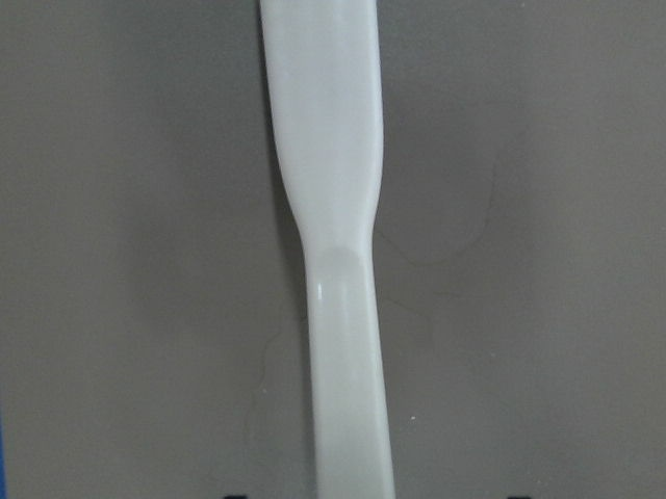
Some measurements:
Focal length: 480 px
In this image, the depth of point [398, 455] is roughly 9.1 inches.
The real-world distance between point [398, 455] and point [263, 295] is approximately 4.0 inches.
From the lens, point [97, 33] is about 8.3 inches away.
Point [296, 408] sits 9.0 inches from the camera.
Seen from the camera, point [152, 49] lies at a depth of 8.4 inches.
Seen from the camera, point [263, 295] lies at a depth of 8.8 inches.
In camera coordinates, point [8, 124] has a depth of 8.4 inches.
Point [506, 312] is at a depth of 8.9 inches.
